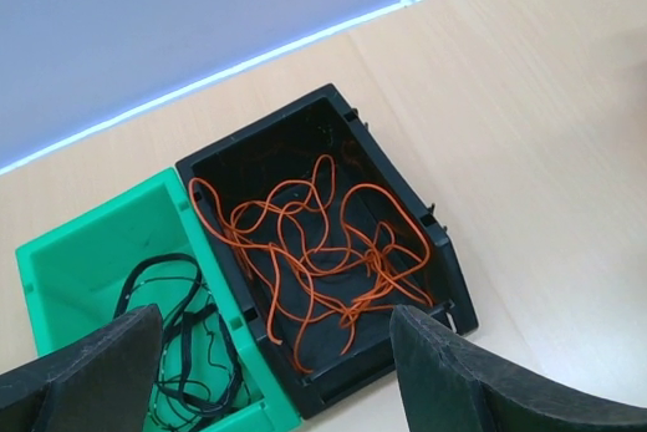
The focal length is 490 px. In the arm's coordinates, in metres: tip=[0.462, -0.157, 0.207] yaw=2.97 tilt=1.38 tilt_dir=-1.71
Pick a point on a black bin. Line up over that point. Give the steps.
Black bin: at (279, 148)
Going straight down, the gripper lands at: (347, 419)
Offset right in the picture: about -0.030 m
Offset up in the picture: about 0.173 m
Picture right, in the arm's axes = (cos(yaw), sin(yaw)) = (cos(2.97), sin(2.97)) = (-0.985, 0.171)
Picture up, in the arm's axes = (-sin(yaw), cos(yaw)) = (-0.171, -0.985)
Move = offset right * picture right + offset up * picture up = -0.030 * (-0.985, 0.171) + 0.173 * (-0.171, -0.985) = (0.000, -0.176) m
Target = tip + move = (0.462, -0.157) + (0.000, -0.176) = (0.462, -0.333) m
Distance to move = sqrt(0.000^2 + (-0.176)^2) = 0.176 m
Lined up already (within 0.02 m)? 0.176 >= 0.02, so no
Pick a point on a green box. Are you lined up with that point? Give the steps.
Green box: at (74, 267)
Going straight down, the gripper lands at: (347, 419)
Offset right in the picture: about -0.182 m
Offset up in the picture: about 0.103 m
Picture right, in the arm's axes = (cos(yaw), sin(yaw)) = (cos(2.97), sin(2.97)) = (-0.985, 0.171)
Picture up, in the arm's axes = (-sin(yaw), cos(yaw)) = (-0.171, -0.985)
Move = offset right * picture right + offset up * picture up = -0.182 * (-0.985, 0.171) + 0.103 * (-0.171, -0.985) = (0.162, -0.133) m
Target = tip + move = (0.462, -0.157) + (0.162, -0.133) = (0.624, -0.290) m
Distance to move = sqrt(0.162^2 + (-0.133)^2) = 0.210 m
Lined up (within 0.02 m)? 0.210 >= 0.02, so no
